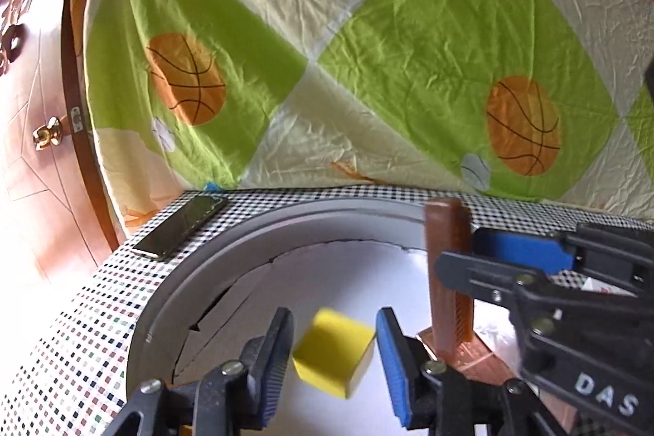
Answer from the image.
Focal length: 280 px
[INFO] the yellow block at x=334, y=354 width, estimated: 1.1 inches
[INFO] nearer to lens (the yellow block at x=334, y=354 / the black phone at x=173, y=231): the yellow block
